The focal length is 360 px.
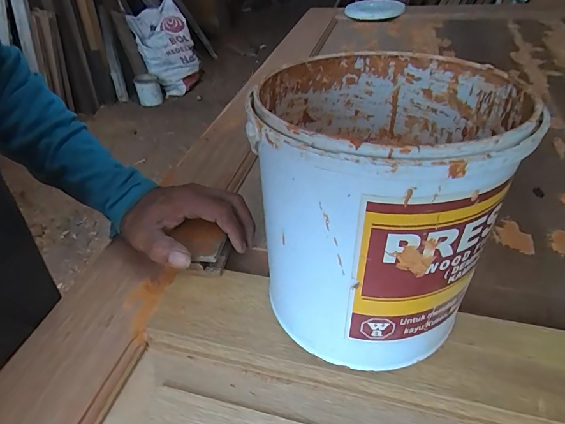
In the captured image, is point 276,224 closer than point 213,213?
Yes

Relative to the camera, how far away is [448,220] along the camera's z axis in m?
0.192

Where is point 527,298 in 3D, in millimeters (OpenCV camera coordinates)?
(239, 85, 340)

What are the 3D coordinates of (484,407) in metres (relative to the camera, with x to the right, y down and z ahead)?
(0.154, 0.149, 0.265)

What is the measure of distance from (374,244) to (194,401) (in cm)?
19.9

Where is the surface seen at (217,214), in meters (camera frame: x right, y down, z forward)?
(-0.067, 0.003, 0.371)

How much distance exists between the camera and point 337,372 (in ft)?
0.954

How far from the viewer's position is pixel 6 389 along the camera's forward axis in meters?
0.298

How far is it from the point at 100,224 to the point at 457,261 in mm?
1915

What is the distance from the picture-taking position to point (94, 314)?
0.353 metres

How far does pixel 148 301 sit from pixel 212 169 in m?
0.260

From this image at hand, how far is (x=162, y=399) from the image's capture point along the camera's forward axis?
0.290 meters

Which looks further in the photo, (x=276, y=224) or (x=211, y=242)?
(x=211, y=242)

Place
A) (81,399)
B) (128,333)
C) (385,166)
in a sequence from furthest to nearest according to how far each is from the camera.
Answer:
(128,333) → (81,399) → (385,166)

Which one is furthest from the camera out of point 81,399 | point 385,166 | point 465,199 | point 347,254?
point 81,399

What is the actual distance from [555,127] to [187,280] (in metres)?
0.608

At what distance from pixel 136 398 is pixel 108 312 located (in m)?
0.092

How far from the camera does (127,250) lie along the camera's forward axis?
41.1 cm

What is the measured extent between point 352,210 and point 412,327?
116mm

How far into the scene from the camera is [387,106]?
32.4 cm

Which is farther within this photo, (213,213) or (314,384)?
(213,213)

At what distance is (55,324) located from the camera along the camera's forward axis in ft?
1.132

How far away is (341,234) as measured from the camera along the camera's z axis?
207 millimetres
